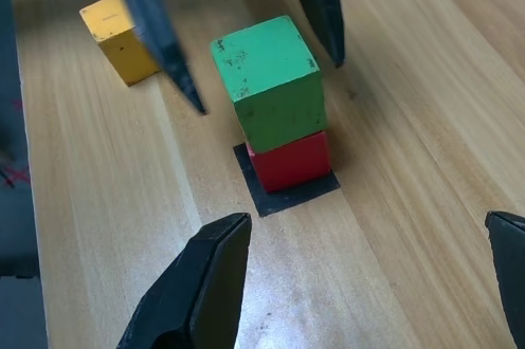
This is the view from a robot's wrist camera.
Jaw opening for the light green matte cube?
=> roughly 1.5 inches
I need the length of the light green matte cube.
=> roughly 2.2 inches
